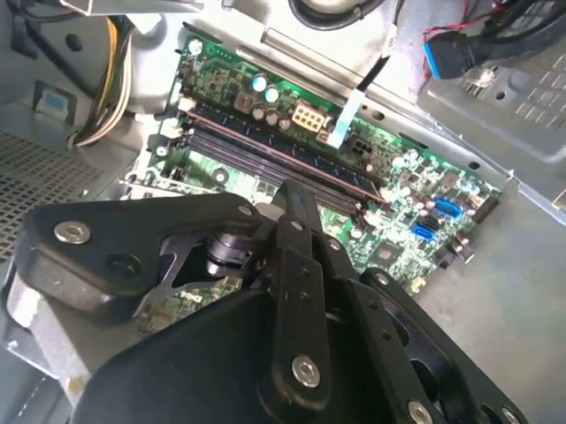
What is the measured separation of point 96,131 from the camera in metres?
0.224

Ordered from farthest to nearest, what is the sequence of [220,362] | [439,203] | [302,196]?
[439,203] → [302,196] → [220,362]

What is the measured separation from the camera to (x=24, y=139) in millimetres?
207

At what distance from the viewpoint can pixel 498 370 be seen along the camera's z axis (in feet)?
0.703

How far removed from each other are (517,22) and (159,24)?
7.53 inches

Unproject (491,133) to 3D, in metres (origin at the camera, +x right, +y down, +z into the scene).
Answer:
(0.093, -0.035, 0.154)

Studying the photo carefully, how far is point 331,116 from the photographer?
0.222 metres

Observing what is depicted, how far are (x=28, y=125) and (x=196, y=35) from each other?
0.400ft

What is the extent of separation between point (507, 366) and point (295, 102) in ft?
0.683

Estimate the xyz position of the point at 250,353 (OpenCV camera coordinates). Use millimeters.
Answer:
(-6, 28, 70)

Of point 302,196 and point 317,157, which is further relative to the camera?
point 317,157

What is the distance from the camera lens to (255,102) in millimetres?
218

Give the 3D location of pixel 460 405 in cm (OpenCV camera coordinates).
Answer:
(4.1, 4.4, 7.9)

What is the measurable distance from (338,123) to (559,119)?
111 mm

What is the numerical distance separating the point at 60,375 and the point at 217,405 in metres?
0.030

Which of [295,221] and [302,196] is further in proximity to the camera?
[302,196]

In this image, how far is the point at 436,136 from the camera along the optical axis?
0.246 meters

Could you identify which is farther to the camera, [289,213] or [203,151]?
[203,151]

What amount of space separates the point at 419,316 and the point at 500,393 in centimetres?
2.6

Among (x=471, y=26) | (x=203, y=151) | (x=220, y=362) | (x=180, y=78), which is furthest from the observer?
(x=203, y=151)

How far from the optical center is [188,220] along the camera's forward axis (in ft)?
0.300

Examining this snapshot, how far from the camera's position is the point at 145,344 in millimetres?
62

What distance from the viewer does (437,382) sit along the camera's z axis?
0.089 m
